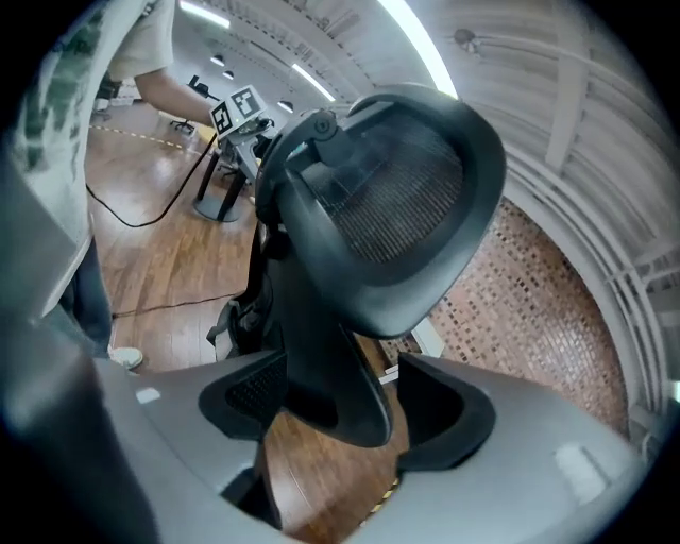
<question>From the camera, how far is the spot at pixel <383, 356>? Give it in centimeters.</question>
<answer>Estimated at 192.0 centimeters.</answer>
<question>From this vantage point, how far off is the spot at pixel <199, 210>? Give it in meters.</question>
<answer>Depth: 1.283 meters.</answer>
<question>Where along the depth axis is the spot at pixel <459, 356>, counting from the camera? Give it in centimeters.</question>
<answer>That's 133.3 centimeters.</answer>
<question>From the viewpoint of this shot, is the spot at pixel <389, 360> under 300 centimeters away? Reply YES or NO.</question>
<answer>YES.</answer>
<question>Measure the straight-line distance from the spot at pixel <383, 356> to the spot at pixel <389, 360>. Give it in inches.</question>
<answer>roughly 4.2 inches</answer>
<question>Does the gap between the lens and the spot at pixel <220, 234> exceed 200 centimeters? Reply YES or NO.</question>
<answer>NO.</answer>
